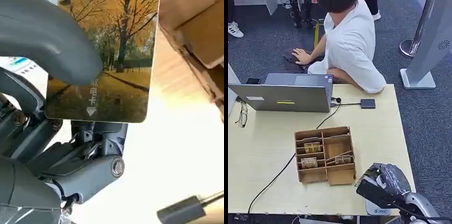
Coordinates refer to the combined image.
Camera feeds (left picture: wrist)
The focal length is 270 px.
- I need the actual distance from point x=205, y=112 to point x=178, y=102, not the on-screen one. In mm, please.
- 41 millimetres
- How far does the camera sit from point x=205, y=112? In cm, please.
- 31.3 centimetres
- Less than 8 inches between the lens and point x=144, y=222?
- nope
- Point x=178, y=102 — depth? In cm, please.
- 29.5 centimetres
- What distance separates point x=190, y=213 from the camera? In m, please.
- 0.441 metres
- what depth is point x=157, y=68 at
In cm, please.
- 26.1 centimetres
